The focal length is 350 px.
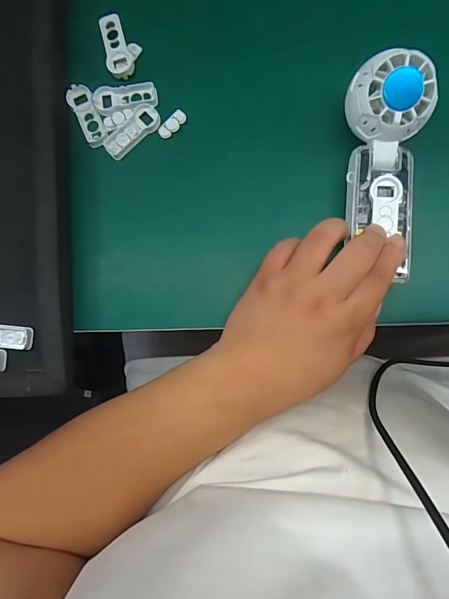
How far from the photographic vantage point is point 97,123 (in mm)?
319

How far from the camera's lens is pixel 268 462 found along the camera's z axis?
0.827 ft

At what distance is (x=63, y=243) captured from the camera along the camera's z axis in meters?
0.29

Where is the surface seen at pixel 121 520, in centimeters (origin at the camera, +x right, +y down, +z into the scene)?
(-7.4, 15.8, 25.2)

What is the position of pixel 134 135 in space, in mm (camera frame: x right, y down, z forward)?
(-80, -146, 314)

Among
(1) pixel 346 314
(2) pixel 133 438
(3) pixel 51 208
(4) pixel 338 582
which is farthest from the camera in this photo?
(3) pixel 51 208

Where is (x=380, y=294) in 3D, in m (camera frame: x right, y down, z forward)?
(0.108, -0.004, 0.244)

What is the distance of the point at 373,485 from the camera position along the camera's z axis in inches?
9.05

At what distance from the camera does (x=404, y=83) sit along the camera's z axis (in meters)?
0.25

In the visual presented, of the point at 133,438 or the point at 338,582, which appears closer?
the point at 338,582

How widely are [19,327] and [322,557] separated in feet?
0.90

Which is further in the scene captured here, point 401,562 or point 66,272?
point 66,272

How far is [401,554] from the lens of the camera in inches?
7.60

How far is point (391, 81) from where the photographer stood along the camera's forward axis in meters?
0.25

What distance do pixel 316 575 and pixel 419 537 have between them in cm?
6.8

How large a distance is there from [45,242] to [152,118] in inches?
5.64

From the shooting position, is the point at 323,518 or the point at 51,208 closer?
the point at 323,518

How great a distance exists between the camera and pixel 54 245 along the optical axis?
0.29 metres

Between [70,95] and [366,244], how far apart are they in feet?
0.94

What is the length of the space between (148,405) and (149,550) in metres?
0.10

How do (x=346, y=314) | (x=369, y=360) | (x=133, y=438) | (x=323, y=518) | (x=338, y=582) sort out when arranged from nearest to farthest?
(x=338, y=582) → (x=323, y=518) → (x=346, y=314) → (x=133, y=438) → (x=369, y=360)

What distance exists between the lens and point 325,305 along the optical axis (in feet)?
0.78

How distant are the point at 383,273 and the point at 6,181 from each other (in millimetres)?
342
